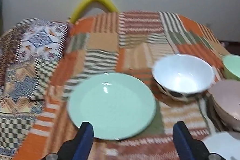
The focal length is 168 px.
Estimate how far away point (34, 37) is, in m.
0.579
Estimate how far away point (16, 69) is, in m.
0.530
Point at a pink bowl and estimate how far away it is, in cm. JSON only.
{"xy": [239, 102], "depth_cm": 33.8}
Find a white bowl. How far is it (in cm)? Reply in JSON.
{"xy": [182, 75], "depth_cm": 42.4}
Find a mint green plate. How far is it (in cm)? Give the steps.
Pixel: (112, 105)
Edge pixels: (67, 100), (156, 112)
Apparent span = √((156 - 67)² + (112 - 100)²) = 90 px
True span ≈ 18.7 cm
Distance = focal length · true span / apparent span = 168 · 18.7 / 90 = 34.9 cm
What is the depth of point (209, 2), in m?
1.562
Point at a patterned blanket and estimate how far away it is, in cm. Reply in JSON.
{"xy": [5, 81], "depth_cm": 51.4}
